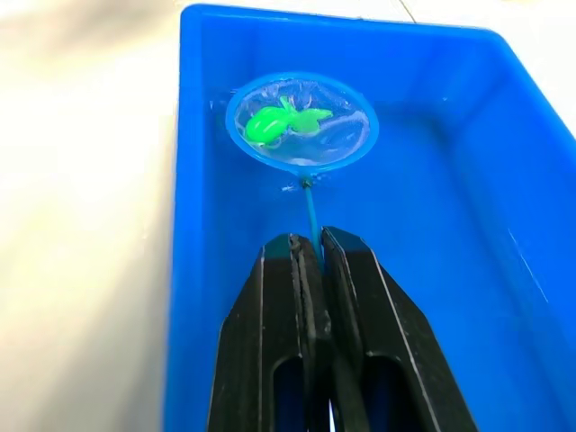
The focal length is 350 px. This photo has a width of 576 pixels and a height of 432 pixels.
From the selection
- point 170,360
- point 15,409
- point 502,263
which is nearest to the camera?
point 170,360

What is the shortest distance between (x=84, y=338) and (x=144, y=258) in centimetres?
4.6

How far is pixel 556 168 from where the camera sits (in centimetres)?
18.2

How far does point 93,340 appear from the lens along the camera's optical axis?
6.42 inches

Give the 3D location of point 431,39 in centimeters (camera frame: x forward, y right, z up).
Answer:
(21.4, 8.8, 10.7)

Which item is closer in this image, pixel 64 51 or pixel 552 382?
pixel 552 382

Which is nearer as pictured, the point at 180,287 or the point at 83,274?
the point at 180,287

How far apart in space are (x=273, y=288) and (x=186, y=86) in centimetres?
13.8

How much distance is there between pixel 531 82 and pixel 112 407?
27.6 centimetres

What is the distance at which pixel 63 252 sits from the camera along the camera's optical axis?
0.601 ft

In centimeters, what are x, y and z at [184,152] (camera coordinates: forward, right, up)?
(15.3, -4.5, 2.6)

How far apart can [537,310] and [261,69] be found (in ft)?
0.683

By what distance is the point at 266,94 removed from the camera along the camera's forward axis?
0.572 feet

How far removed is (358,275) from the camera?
68 mm

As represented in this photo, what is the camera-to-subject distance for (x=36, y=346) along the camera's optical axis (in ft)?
0.519

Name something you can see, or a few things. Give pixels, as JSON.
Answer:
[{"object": "net", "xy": [301, 122]}]

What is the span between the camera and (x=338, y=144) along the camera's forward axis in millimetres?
170

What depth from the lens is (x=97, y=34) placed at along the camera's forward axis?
280mm
